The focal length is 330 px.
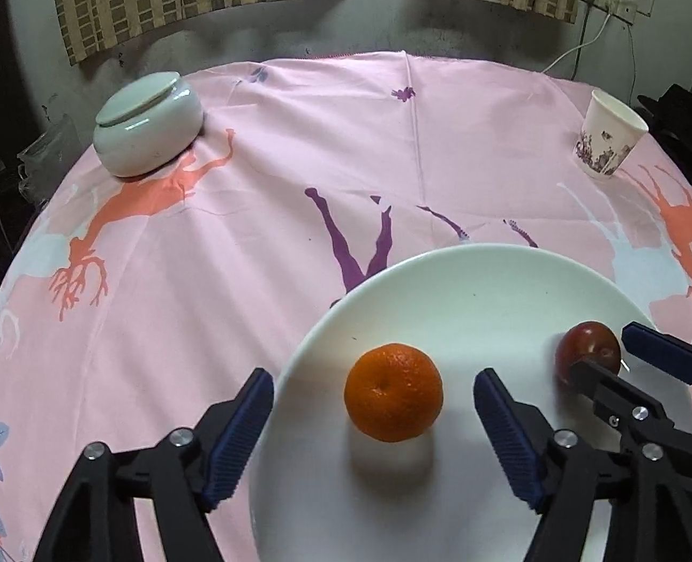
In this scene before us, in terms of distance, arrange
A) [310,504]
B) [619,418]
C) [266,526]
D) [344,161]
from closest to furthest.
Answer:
1. [619,418]
2. [266,526]
3. [310,504]
4. [344,161]

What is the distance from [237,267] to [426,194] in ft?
0.512

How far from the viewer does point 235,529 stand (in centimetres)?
12.9

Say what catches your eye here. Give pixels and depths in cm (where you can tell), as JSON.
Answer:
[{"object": "white lidded ceramic jar", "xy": [148, 125], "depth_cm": 26.2}, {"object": "plum", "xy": [589, 354]}, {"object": "paper cup", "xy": [608, 141], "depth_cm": 22.6}, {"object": "pink patterned cloth", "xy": [265, 224], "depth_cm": 24.2}, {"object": "white plate", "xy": [480, 288], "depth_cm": 17.9}, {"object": "orange", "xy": [394, 393], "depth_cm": 13.0}]

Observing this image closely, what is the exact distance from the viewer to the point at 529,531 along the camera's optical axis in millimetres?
113

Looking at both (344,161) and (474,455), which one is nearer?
(474,455)

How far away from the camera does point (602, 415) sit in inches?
3.80

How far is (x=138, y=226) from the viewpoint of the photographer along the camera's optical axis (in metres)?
0.253

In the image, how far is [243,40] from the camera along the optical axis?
2.440 ft

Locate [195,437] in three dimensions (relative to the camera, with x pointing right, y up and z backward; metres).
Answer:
(-0.040, -0.041, -0.073)

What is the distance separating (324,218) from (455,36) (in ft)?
2.897

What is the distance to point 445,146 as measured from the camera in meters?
0.289

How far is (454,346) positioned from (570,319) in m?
0.081

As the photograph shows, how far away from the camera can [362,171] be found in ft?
0.892

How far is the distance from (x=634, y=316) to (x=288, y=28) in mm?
1004

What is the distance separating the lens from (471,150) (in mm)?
287

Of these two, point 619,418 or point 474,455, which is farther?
point 474,455

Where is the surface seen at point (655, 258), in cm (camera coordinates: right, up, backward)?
(28.0, 2.2, -20.0)
